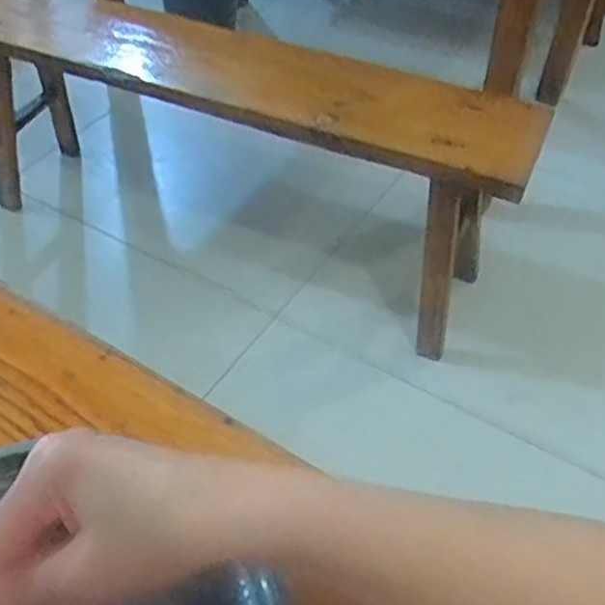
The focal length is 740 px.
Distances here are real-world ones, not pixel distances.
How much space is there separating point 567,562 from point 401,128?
1.018 meters

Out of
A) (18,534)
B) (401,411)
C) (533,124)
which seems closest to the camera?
(18,534)

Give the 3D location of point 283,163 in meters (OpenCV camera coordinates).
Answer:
(-0.051, -0.362, 1.932)

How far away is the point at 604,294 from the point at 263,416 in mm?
851

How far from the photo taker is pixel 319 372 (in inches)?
58.62

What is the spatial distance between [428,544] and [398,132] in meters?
1.020

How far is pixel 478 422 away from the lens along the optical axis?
4.557 ft

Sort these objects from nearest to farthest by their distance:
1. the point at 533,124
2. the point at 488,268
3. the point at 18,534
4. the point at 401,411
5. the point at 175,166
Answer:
the point at 18,534 < the point at 533,124 < the point at 401,411 < the point at 488,268 < the point at 175,166

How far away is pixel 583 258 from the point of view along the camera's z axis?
5.929 ft

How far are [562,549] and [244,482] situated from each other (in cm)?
14.3

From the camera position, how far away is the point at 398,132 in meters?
1.254

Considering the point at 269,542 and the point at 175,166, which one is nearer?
the point at 269,542

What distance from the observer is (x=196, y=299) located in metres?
1.536

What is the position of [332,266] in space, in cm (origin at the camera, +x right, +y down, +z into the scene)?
(6.9, -8.3, 173.0)

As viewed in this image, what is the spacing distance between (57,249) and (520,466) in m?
1.110

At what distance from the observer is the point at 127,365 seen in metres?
0.482

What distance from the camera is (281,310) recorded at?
1483mm

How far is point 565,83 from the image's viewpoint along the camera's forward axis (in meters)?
2.100

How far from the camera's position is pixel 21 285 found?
5.386 ft

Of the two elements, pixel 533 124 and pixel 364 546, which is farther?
pixel 533 124

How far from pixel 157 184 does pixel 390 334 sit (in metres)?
0.739

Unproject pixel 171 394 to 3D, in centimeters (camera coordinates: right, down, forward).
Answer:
(-8.4, 5.9, 46.9)
